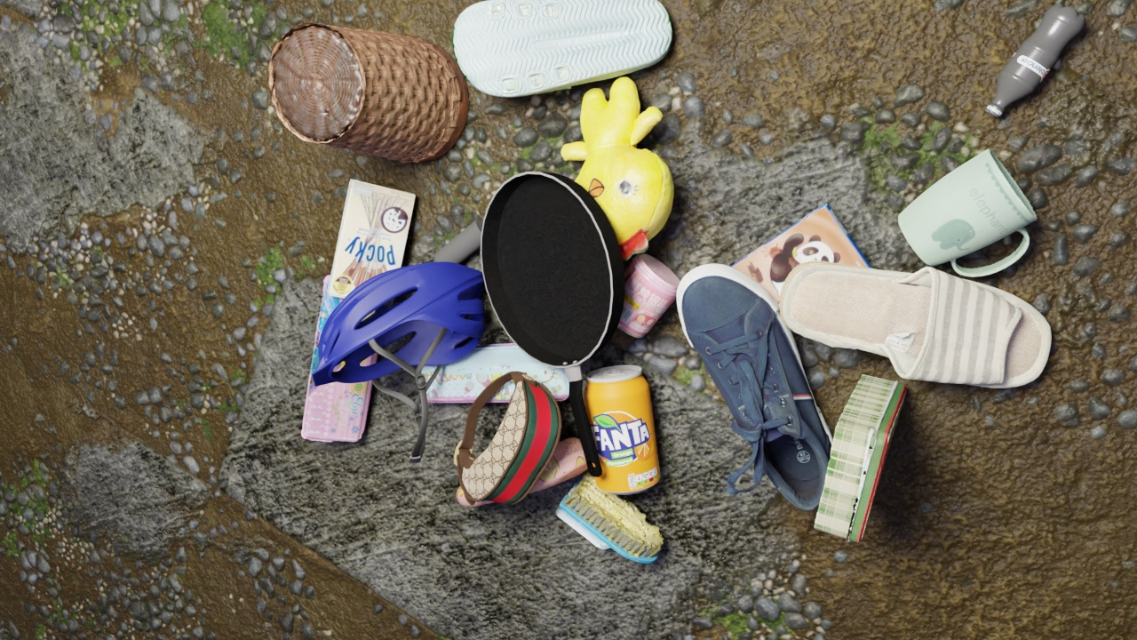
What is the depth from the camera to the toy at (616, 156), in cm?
91.2
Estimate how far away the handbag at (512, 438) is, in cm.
97.6
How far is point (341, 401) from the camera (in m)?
1.080
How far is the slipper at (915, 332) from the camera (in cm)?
83.2
